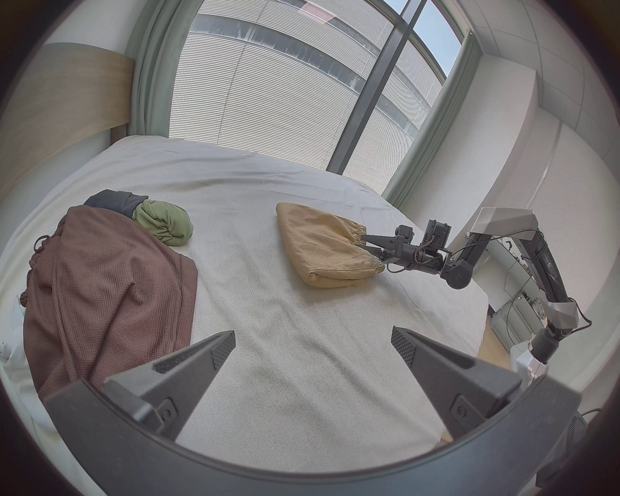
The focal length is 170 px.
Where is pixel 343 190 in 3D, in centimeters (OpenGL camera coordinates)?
(20.4, 35.8, -98.9)

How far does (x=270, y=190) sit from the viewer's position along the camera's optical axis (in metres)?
0.564

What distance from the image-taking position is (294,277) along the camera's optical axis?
1.039 feet

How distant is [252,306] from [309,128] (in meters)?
1.405

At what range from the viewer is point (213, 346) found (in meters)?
0.069

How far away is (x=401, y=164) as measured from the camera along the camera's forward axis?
1596 mm

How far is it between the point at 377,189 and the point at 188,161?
1807mm

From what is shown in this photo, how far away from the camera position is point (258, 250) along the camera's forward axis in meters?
0.333

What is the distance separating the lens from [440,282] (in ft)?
1.788

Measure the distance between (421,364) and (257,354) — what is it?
0.642 ft

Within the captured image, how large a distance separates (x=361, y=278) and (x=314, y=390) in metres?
0.241

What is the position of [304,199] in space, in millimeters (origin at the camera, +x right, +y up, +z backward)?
(-20, 184, -617)

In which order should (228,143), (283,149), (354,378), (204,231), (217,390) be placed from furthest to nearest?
(283,149), (228,143), (204,231), (354,378), (217,390)

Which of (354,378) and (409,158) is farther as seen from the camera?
(409,158)

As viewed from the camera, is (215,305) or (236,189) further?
(236,189)

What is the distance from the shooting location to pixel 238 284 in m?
0.256

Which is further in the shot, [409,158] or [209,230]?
[409,158]

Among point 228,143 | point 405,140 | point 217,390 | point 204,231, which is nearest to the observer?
point 217,390

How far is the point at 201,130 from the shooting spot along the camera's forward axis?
2.778 feet

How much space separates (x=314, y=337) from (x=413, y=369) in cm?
19.6

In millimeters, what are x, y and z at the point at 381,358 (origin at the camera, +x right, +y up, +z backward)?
(123, -190, -243)

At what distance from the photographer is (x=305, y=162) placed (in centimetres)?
136.2

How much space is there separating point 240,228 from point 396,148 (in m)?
1.869
